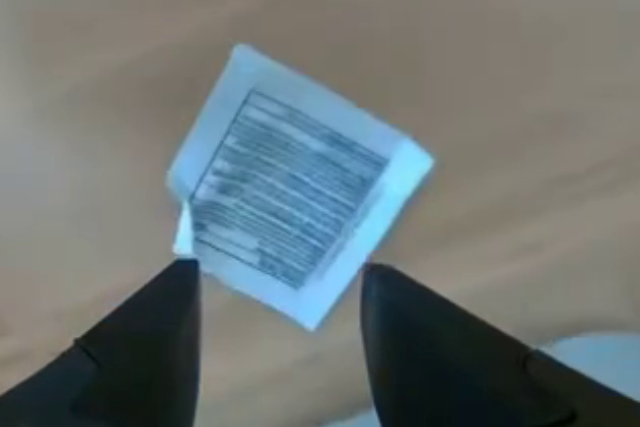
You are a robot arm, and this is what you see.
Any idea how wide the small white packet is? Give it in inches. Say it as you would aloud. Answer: two inches
